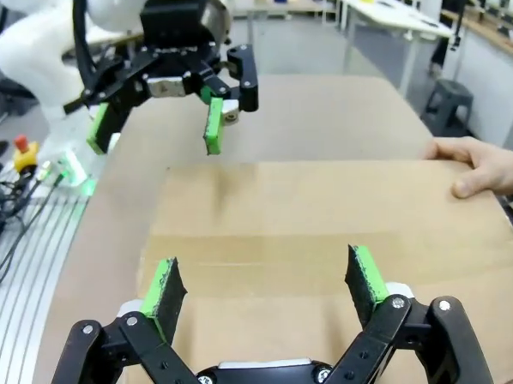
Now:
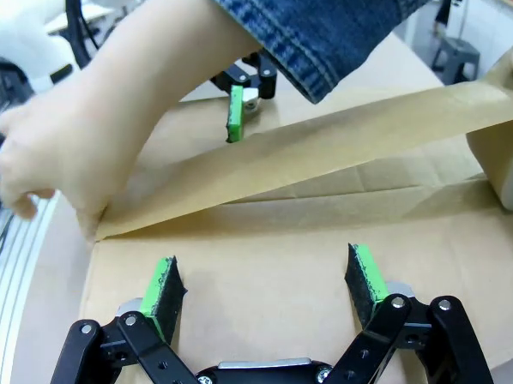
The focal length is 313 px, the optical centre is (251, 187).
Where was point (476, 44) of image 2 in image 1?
[471, 87]
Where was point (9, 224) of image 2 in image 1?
[16, 245]
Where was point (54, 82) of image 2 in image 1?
[67, 113]
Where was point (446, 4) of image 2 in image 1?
[442, 47]
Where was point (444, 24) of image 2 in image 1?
[440, 65]
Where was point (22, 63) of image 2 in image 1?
[37, 90]
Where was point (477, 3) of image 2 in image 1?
[474, 47]
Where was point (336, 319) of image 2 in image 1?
hidden
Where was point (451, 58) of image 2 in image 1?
[445, 101]
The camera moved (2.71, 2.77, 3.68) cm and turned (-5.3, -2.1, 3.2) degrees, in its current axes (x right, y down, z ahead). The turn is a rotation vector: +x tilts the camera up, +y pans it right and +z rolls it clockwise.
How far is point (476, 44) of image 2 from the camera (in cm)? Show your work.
In image 1: (471, 87)
Lens distortion: too large to triangulate
Depth ≈ 163.3 cm
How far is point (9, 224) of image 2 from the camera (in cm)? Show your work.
In image 1: (16, 245)
Lens distortion: too large to triangulate
Depth ≈ 50.7 cm
